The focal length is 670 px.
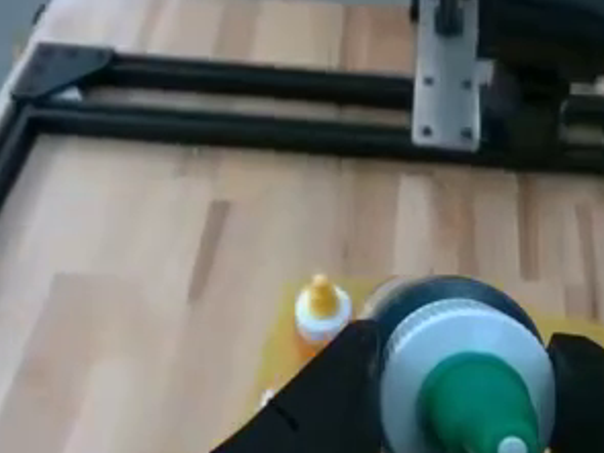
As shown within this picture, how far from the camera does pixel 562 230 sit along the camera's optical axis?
17.82 inches

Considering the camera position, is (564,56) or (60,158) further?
(60,158)

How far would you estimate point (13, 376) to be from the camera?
16.53 inches

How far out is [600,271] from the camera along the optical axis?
1.415ft

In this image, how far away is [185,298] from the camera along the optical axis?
0.442 meters

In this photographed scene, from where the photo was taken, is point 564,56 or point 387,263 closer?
point 564,56

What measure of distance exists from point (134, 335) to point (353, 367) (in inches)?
14.29

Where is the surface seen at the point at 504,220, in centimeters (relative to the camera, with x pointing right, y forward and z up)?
(14.6, 46.2, 0.5)

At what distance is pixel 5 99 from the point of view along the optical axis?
537mm

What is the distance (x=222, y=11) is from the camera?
0.602 meters

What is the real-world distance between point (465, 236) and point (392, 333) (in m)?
0.368

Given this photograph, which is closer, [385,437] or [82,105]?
[385,437]

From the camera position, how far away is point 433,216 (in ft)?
1.531

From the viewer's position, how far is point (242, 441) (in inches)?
2.68

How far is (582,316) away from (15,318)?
0.360 meters

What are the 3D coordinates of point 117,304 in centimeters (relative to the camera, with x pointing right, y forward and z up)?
(-11.4, 44.3, -5.0)

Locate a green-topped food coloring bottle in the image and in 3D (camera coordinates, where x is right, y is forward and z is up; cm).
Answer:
[463, 386], at (2.1, 8.5, -2.1)

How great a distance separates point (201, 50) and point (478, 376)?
0.523 metres
